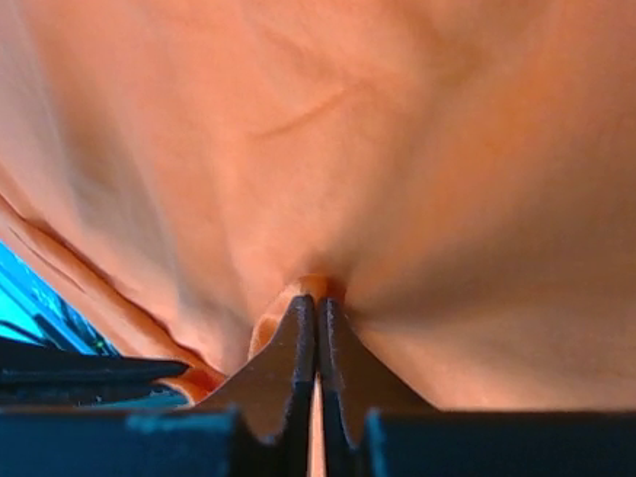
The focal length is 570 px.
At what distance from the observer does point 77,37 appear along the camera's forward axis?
0.561 ft

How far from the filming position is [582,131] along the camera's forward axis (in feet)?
0.272

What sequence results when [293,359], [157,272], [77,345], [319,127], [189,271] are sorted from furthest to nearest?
[77,345], [157,272], [189,271], [319,127], [293,359]

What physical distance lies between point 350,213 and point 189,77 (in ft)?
0.179

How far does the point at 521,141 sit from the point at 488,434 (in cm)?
6.8

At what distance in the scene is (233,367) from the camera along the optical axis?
0.840ft

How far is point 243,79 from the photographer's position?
13.0 cm

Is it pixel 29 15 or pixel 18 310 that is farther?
pixel 18 310

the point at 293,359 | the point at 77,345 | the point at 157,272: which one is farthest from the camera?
the point at 77,345

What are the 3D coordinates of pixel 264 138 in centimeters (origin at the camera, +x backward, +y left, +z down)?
(-13.8, 1.3, -2.4)

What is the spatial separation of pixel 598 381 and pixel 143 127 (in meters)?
0.142

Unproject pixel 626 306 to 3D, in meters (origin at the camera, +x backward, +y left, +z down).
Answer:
(-0.096, -0.053, 0.012)

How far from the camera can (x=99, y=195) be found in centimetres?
24.5

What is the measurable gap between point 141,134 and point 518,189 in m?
0.126

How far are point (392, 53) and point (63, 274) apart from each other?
31.5cm

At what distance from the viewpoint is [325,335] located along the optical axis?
115mm

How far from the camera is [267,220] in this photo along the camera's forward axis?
0.158 m

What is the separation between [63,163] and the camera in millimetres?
253

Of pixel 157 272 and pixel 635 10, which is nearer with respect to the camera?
pixel 635 10

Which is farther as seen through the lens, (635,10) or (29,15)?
(29,15)

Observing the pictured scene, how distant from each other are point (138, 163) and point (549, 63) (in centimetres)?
14.9

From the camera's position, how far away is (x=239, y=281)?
195mm

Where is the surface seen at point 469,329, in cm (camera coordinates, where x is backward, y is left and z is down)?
(-13.0, -3.5, 2.1)
